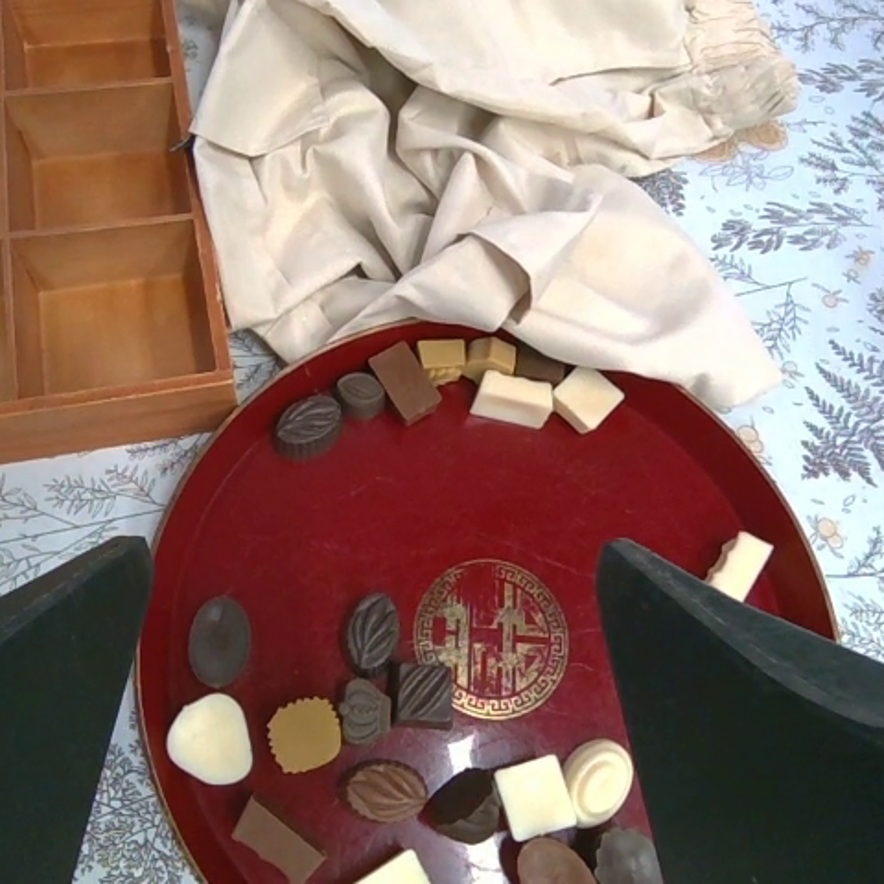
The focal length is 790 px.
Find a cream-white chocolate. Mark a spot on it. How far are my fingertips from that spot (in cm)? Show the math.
Where the fingertips would meet: at (374, 551), depth ≈ 14.9 cm
Cream-white chocolate: at (514, 400), depth ≈ 37.9 cm
Forward = object depth - fingertip depth = 37.9 - 14.9 = 23.0 cm
Right of the fingertips ≈ 6.4 cm
Down from the fingertips ≈ -4.3 cm
Distance = sqrt(forward^2 + right^2 + down^2) = sqrt(23.0^2 + 6.4^2 + (-4.3)^2) = 24.3 cm
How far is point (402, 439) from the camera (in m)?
0.380
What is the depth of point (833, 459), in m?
0.409
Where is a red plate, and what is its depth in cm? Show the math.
Location: (481, 501)
Edge pixels: (160, 794), (696, 403)
Span in pixels = sqrt((696 - 160)^2 + (794 - 403)^2) = 663 px
Physical span ≈ 29.4 cm
Distance = focal length * physical span / span in pixels = 790 * 29.4 / 663 = 35.0 cm
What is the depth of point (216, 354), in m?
0.339
